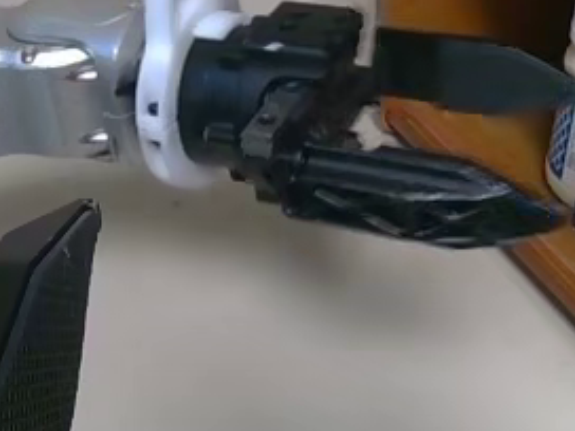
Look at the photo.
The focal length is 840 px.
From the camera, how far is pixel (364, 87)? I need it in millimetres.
272 millimetres
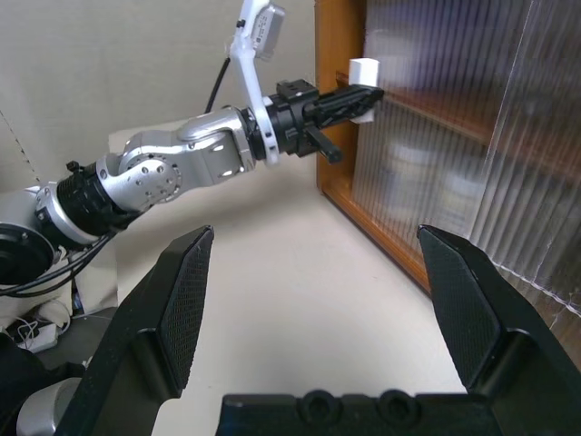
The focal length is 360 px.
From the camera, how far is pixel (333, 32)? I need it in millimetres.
339 millimetres
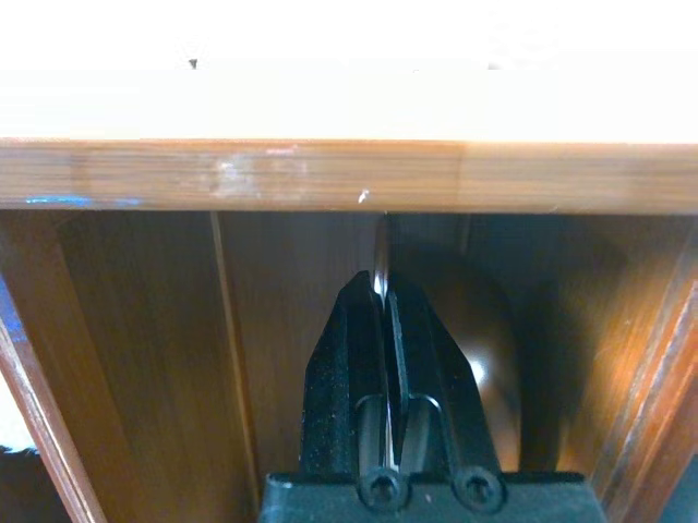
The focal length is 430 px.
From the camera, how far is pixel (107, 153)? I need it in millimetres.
78 millimetres
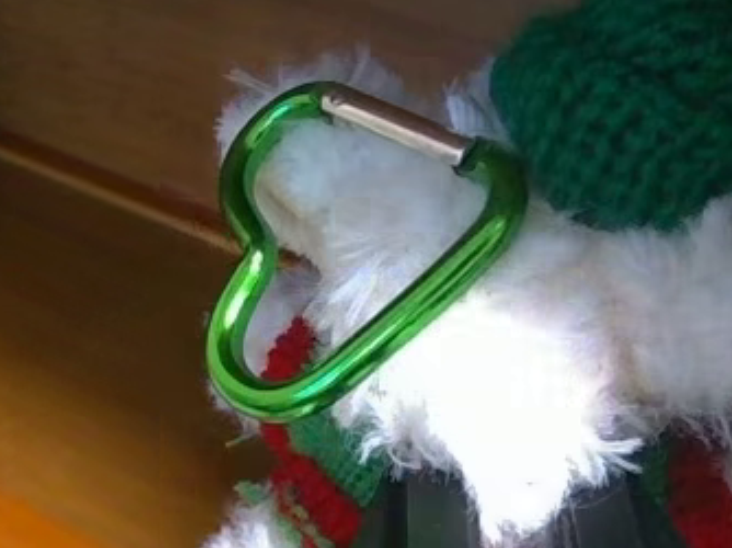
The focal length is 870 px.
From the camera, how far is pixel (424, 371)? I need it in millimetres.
89 millimetres
